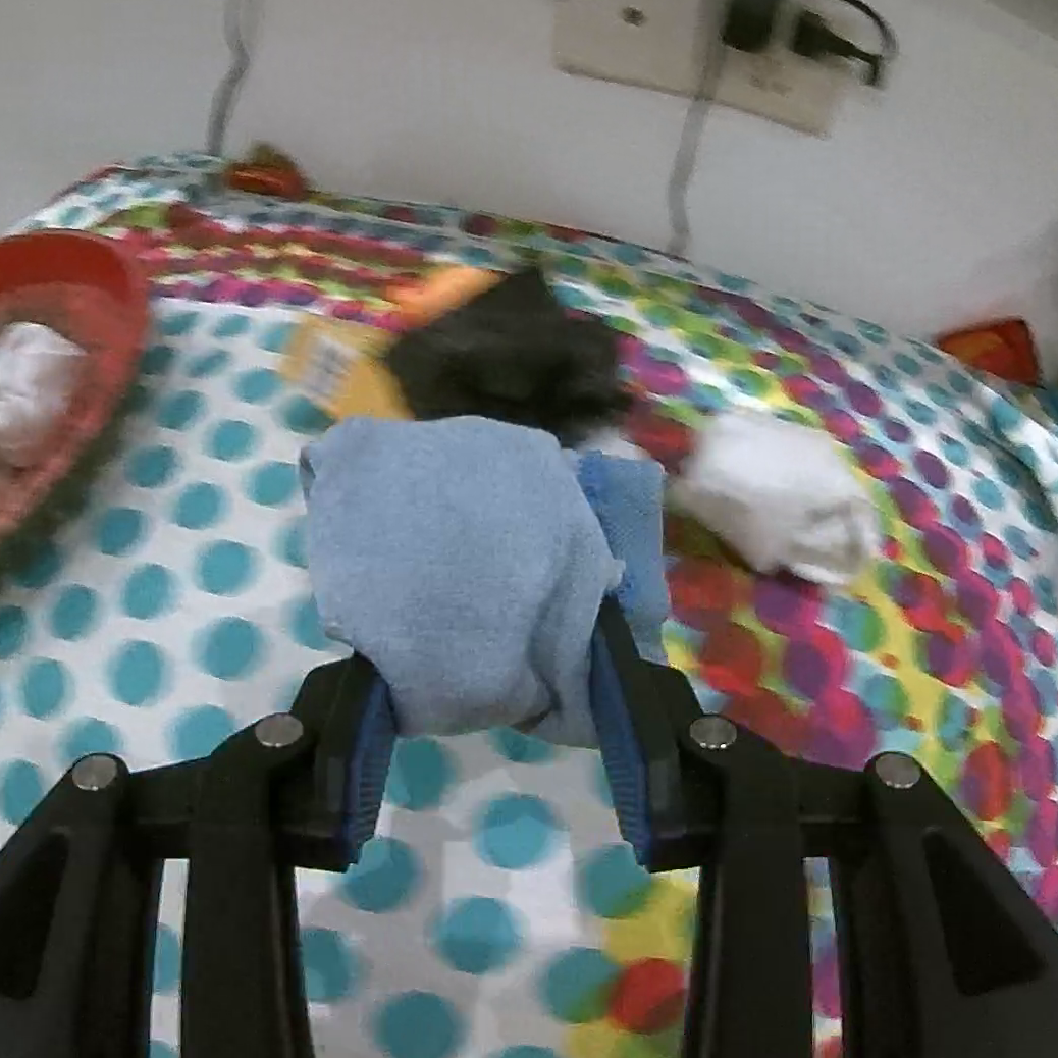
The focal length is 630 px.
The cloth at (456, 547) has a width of five centimetres.
